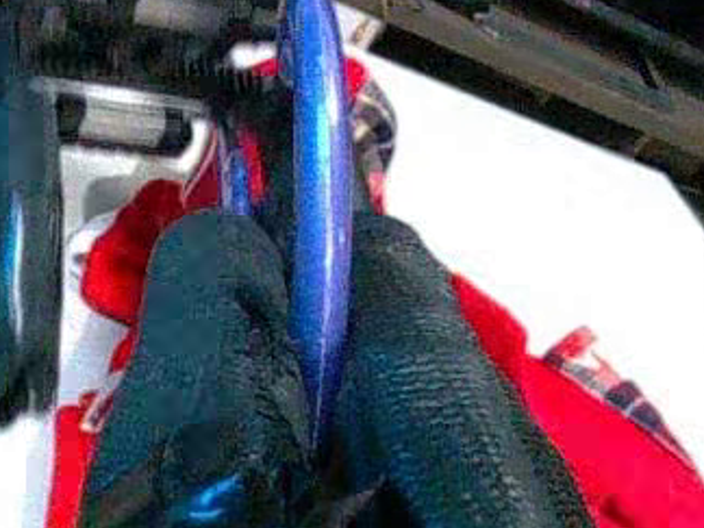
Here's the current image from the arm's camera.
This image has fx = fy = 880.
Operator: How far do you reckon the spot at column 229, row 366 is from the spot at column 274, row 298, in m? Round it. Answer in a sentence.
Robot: The spot at column 229, row 366 and the spot at column 274, row 298 sit about 0.01 m from each other.
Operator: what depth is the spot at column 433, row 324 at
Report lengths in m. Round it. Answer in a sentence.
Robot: The distance between the lens and the spot at column 433, row 324 is 0.07 m.
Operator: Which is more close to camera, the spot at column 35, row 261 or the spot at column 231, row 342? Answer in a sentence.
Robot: Between the spot at column 35, row 261 and the spot at column 231, row 342, the one more in the foreground is the spot at column 231, row 342.
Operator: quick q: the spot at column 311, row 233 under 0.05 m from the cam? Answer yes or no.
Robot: No.
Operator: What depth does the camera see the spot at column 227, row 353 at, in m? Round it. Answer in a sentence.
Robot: The spot at column 227, row 353 appears at a camera distance of 0.06 m.
